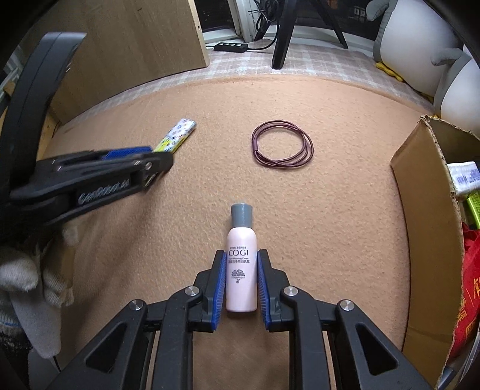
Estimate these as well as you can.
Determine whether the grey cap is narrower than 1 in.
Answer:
yes
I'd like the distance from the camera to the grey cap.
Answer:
~4.8 in
